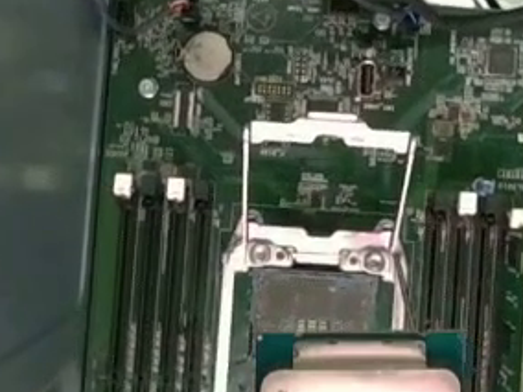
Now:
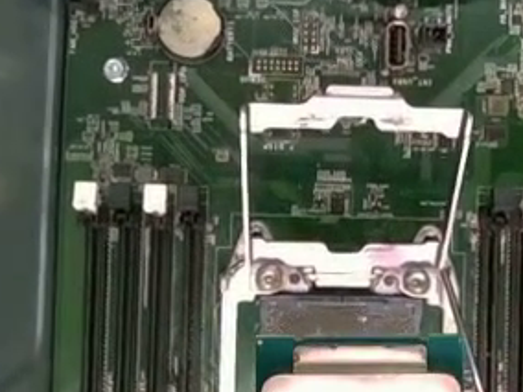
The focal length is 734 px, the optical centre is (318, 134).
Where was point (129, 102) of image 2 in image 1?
[157, 113]
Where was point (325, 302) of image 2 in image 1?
[302, 275]
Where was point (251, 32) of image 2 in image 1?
[254, 62]
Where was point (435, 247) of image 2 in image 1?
[389, 235]
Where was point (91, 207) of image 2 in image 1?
[126, 193]
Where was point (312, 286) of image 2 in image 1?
[293, 262]
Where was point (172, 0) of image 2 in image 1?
[194, 36]
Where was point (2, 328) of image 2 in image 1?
[59, 281]
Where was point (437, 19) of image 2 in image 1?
[400, 59]
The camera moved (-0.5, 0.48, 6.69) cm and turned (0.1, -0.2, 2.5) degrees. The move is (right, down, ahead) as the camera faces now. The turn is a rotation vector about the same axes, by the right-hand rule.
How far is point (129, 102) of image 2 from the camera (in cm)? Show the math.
Match in image 1: (157, 113)
Lens distortion: small
Without the rotation = (157, 113) rotated by (-0.1, 0.2, -2.5) degrees = (159, 121)
Disparity in x = 159 - 129 = 30 px
Pixels from centre = 159 - 318 = -159 px
Depth = (focal length * move right - pixels from centre * move ahead) / disparity = (734 * (-0.5) - (-159) * 6.69) / 30 = (-367 - (-1063.71)) / 30 = 696.71 / 30 = 23.2 cm
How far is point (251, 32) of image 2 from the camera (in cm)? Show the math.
Match in image 1: (254, 62)
Lens distortion: small
Without the rotation = (254, 62) rotated by (-0.1, 0.2, -2.5) degrees = (254, 66)
Disparity in y = 66 - 32 = 34 px
Pixels from centre = 66 - 134 = -68 px
Depth = (focal length * move down - pixels from centre * move ahead) / disparity = (734 * 0.48 - (-68) * 6.69) / 34 = (352.32 - (-454.92)) / 34 = 807.24 / 34 = 23.7 cm
